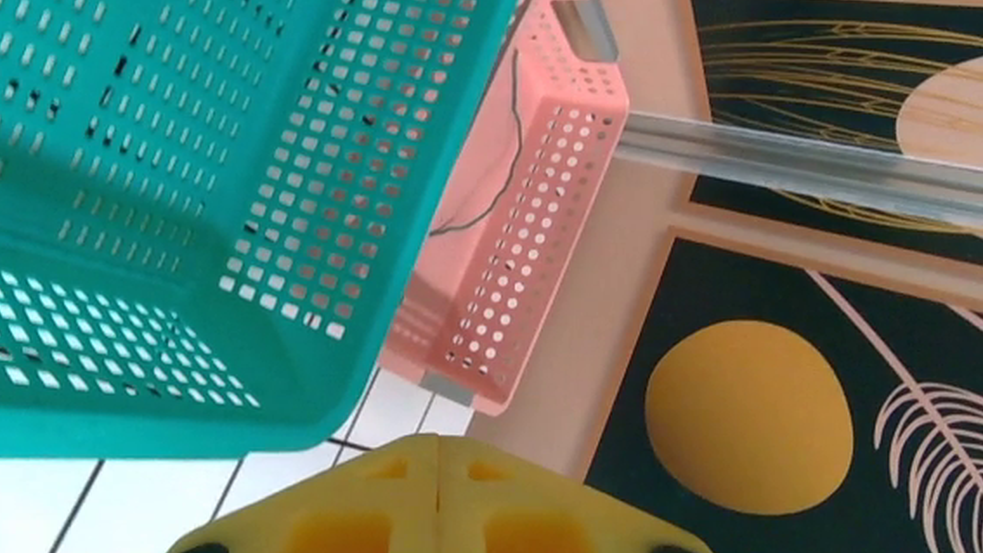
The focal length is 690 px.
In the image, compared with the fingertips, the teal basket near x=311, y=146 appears higher.
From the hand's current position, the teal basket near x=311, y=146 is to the left.
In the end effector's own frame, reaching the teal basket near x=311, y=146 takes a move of 2.6 inches left, 2.2 inches down and 10.8 inches forward.
